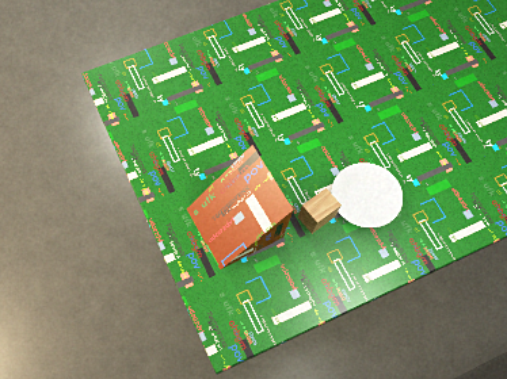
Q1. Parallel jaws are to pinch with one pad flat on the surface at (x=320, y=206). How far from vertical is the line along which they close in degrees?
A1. 0 deg.

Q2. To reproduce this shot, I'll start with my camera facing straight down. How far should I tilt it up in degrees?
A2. 25 deg.

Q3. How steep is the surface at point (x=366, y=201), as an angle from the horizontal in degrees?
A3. 0 deg.

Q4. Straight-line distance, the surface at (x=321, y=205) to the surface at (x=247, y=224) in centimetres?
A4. 14.7 centimeters.

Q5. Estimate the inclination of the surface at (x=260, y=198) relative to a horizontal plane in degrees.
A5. 45 deg.

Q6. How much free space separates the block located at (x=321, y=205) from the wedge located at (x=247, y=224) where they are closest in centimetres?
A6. 4.6 centimeters.

